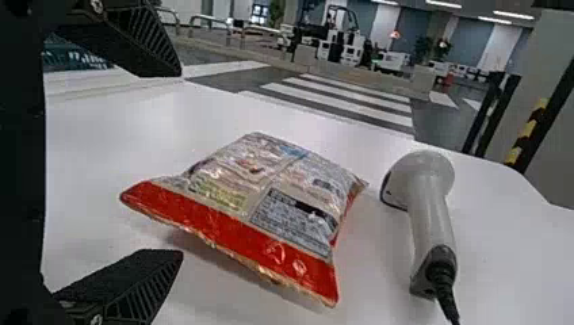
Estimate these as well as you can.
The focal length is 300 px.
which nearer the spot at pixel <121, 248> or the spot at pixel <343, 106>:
the spot at pixel <121, 248>
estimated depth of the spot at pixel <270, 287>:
224 mm
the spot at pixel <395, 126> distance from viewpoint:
3711 mm
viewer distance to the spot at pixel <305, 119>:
619 mm
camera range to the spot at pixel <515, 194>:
461 mm
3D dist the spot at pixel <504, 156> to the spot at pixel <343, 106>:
2371 mm
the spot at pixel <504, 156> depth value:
2079 mm
